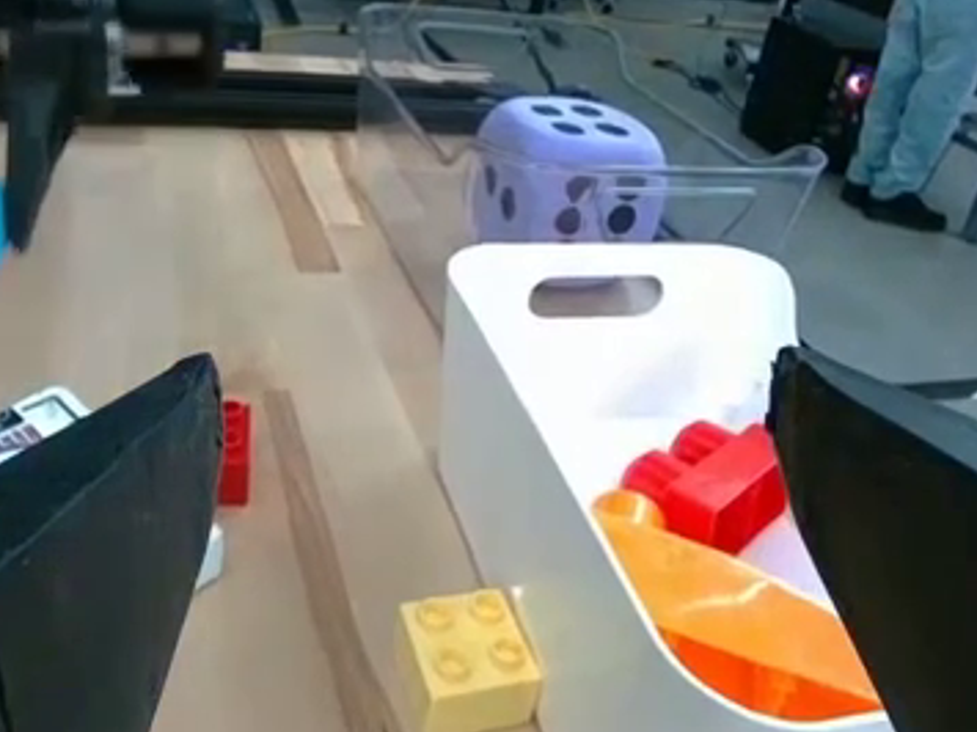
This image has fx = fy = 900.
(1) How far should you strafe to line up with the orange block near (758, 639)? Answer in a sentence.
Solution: The side-to-side move that centers the gripper on the orange block near (758, 639) is 0.077m right.
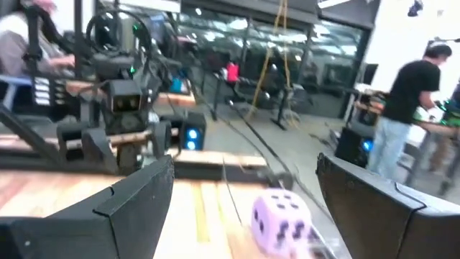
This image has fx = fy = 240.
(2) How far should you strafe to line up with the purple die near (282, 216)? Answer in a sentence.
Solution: The side-to-side move that centers the gripper on the purple die near (282, 216) is 0.073m right.
